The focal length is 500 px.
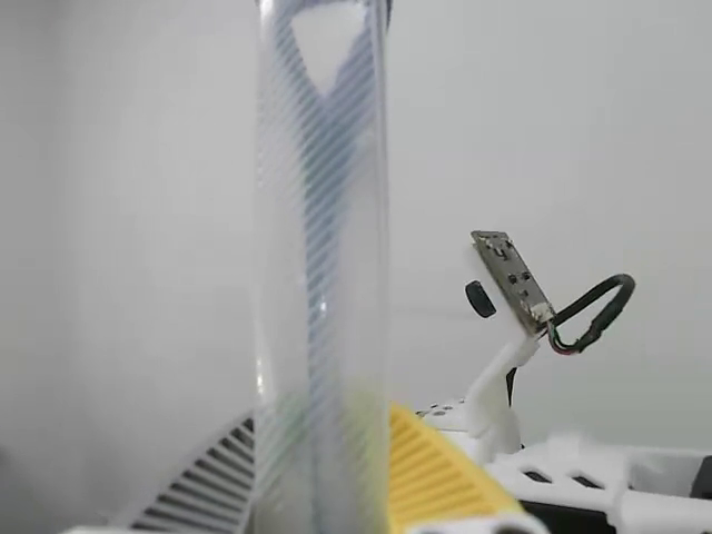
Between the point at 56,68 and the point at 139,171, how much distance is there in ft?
1.098

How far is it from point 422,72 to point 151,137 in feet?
2.182

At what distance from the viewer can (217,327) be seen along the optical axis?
1.172 meters

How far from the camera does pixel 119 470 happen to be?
1.445 metres

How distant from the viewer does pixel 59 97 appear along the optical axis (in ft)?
4.053

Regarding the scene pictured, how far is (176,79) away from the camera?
108.3cm

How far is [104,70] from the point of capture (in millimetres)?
1165

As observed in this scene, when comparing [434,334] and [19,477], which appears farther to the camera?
[19,477]

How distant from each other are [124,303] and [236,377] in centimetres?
41.2

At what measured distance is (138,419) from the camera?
1.370 m

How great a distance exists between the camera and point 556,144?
0.683 m

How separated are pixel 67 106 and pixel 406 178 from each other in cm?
92.0

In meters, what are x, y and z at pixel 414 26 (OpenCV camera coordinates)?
(0.108, -0.362, 0.778)

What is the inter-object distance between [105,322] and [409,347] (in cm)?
95.3

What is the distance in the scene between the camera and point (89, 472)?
5.107 feet

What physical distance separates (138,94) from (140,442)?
898mm

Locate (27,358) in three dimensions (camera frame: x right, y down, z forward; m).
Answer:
(-0.947, 0.288, 1.521)

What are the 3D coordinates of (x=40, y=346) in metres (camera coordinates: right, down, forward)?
(-0.898, 0.249, 1.507)

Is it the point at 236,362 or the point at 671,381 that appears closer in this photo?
the point at 671,381

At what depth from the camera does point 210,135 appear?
42.03 inches

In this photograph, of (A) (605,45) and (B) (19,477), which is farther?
(B) (19,477)
